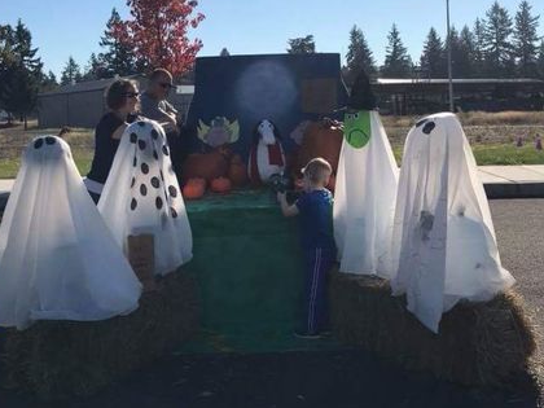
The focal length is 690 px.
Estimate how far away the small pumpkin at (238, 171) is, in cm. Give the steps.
Edges: (237, 155), (237, 187)
True span ≈ 29.5 cm
Span in pixels = 187 - 155 = 32 px
Distance from the camera = focal length * true span / span in pixels = 690 * 29.5 / 32 = 636.1 cm
